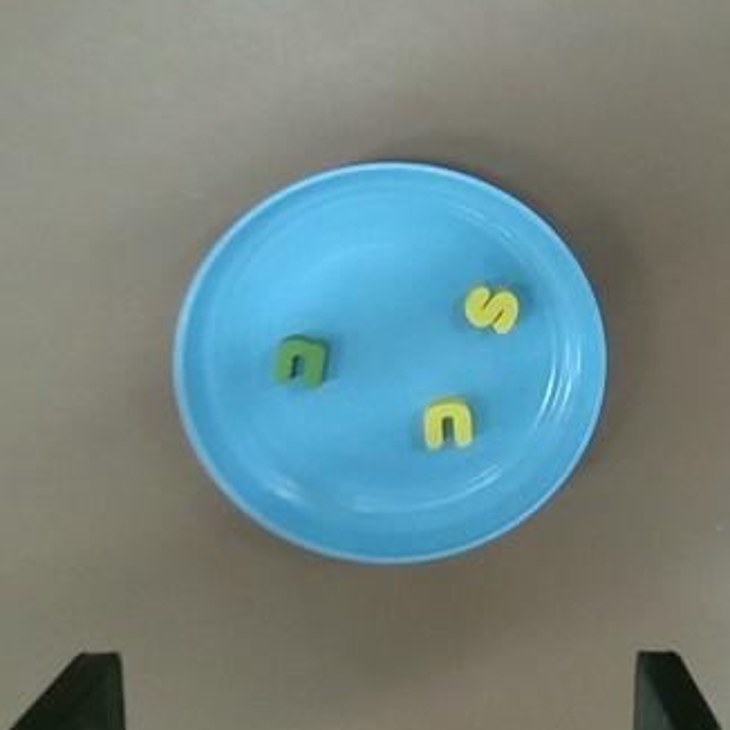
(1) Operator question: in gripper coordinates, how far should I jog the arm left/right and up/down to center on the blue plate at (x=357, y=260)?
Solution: 2.7 cm to the left, 7.9 cm up
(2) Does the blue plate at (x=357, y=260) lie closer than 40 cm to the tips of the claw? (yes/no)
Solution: yes
